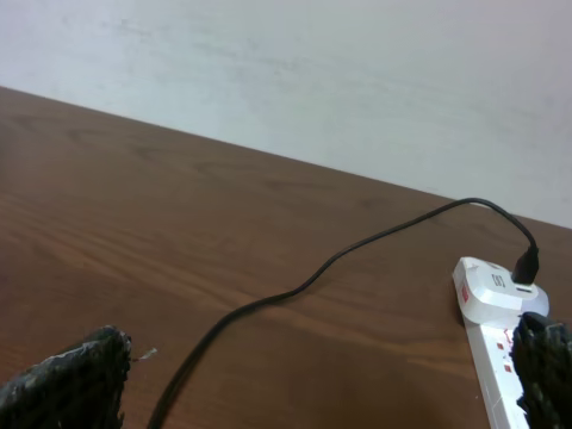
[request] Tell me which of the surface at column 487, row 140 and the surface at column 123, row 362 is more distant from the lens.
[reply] surface at column 487, row 140
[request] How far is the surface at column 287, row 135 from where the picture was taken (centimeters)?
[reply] 62.1
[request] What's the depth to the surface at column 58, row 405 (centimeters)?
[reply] 7.3
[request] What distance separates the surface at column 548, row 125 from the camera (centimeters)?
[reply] 52.2
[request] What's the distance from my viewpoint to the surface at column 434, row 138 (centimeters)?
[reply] 56.9
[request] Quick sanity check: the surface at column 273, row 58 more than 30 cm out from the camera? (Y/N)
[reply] Y.
